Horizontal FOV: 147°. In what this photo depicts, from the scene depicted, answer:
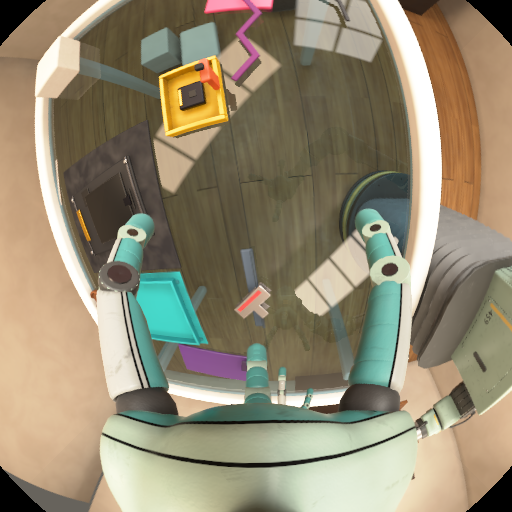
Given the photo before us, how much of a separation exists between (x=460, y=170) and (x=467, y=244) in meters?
1.15

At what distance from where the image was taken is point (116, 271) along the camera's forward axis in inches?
2.55

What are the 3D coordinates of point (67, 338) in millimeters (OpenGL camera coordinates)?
(-1881, -823, -1230)

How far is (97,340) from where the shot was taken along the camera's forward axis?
63.80 inches

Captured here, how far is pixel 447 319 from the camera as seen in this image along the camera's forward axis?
25.2 centimetres

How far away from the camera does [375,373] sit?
41mm

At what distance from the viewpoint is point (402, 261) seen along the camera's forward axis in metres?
0.07

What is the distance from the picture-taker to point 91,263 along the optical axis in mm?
452

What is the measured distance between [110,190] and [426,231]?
25.43 inches

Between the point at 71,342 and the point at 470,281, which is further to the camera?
the point at 71,342

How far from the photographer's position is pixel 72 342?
4.193 feet

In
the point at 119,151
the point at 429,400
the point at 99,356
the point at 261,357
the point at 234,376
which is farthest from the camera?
the point at 99,356

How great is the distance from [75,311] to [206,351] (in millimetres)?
1956

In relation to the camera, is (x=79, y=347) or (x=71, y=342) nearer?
(x=71, y=342)

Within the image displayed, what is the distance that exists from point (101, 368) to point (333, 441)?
268.7 cm

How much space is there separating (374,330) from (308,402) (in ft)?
1.71

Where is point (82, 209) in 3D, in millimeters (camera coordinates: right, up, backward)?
(-448, 120, -368)

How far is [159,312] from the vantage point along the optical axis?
19.32 inches

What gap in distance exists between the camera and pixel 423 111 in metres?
0.19

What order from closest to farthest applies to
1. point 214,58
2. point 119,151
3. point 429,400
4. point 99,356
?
point 214,58
point 119,151
point 429,400
point 99,356

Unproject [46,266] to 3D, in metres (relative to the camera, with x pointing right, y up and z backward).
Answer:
(-1.957, -0.098, -1.120)

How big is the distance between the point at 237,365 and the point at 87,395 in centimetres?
223.5

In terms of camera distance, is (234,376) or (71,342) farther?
(71,342)
